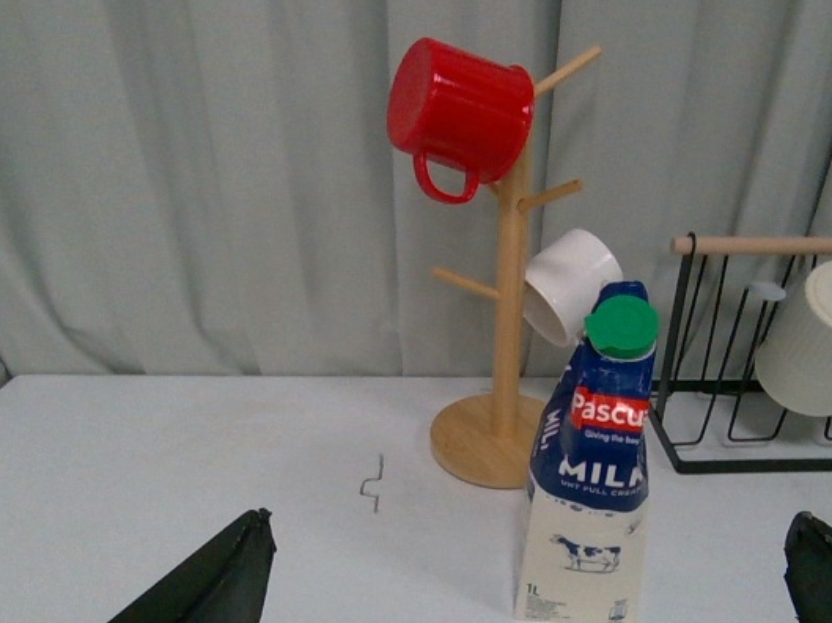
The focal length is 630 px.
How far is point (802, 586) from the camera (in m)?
0.10
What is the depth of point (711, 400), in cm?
57.0
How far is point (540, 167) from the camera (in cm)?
50.6
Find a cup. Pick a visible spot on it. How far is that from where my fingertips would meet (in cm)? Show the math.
Where the fingertips would meet: at (514, 516), depth ≈ 10.2 cm
Cup: at (461, 107), depth ≈ 36.2 cm
Forward = object depth - fingertip depth = 36.2 - 10.2 = 26.0 cm
Right of the fingertips ≈ -0.8 cm
Down from the fingertips ≈ -18.1 cm
Straight-line distance = √(forward² + right² + down²) = √(26.0² + (-0.8)² + (-18.1)²) = 31.7 cm
